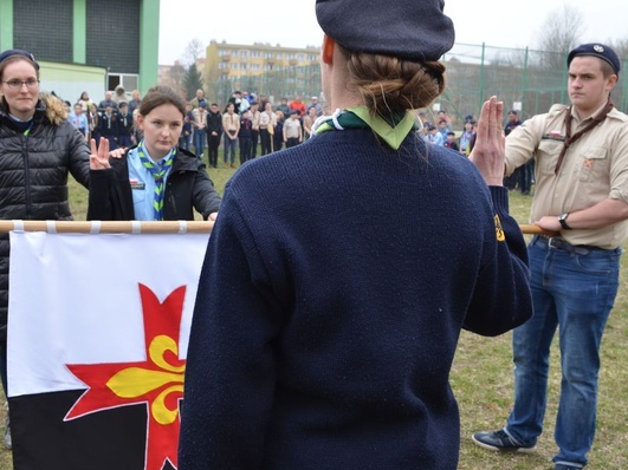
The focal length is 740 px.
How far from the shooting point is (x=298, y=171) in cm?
145

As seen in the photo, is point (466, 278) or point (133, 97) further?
point (133, 97)

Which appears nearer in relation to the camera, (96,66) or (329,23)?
(329,23)

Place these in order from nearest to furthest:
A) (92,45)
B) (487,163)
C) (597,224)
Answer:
1. (487,163)
2. (597,224)
3. (92,45)

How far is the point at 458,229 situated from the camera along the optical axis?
5.10 feet

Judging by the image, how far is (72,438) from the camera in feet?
10.2

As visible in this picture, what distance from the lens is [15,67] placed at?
392 centimetres

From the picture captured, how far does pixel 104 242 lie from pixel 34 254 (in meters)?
0.28

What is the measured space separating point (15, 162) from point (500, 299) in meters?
3.07

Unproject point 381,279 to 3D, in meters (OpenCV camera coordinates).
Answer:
(0.13, 0.09, 1.47)

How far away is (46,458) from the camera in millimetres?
3086

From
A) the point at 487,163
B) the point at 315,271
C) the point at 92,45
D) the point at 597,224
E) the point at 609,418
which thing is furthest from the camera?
the point at 92,45

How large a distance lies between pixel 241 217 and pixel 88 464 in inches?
84.6

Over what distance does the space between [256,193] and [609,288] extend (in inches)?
117

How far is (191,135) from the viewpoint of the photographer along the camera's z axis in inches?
944

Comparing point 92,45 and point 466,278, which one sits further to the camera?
point 92,45

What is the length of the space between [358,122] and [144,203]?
7.99ft

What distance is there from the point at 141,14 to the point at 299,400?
3496cm

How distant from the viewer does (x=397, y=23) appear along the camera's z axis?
1.44 metres

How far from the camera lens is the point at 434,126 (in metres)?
2.00

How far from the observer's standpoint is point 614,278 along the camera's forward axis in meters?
3.91

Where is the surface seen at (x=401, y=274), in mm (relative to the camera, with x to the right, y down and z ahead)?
(175, 79, 1491)

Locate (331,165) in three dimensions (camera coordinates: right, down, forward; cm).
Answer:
(3, -14, 146)
